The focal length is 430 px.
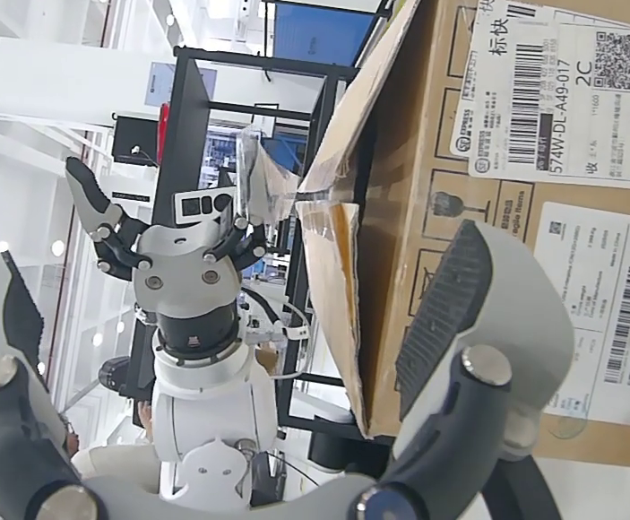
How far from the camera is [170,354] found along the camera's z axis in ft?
1.02

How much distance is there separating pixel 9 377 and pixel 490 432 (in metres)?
0.08

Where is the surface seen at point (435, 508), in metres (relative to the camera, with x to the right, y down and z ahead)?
(0.016, 0.035, 0.067)

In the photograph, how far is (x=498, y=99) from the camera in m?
0.21

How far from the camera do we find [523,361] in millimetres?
82

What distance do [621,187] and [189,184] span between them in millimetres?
965

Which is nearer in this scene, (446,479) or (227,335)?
(446,479)

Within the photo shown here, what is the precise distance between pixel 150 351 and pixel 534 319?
0.91 meters

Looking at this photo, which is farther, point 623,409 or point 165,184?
point 165,184

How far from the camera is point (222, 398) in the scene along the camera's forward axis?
0.34 metres

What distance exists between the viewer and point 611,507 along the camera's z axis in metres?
0.29

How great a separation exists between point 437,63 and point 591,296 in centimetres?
13.4

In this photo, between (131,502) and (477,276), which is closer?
(131,502)

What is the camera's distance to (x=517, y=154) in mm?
215

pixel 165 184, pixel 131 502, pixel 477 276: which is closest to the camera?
pixel 131 502

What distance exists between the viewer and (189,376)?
1.021ft

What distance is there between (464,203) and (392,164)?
0.156ft

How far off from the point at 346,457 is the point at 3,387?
1.41 meters

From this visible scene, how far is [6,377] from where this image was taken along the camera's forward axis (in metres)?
0.07

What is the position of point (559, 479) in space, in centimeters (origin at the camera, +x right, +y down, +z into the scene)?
(17.0, 15.5, 34.0)

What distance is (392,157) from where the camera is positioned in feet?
0.81

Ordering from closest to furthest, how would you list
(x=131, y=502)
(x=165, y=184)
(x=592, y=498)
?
(x=131, y=502), (x=592, y=498), (x=165, y=184)

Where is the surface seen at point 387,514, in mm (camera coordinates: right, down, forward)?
(10, 35, 65)
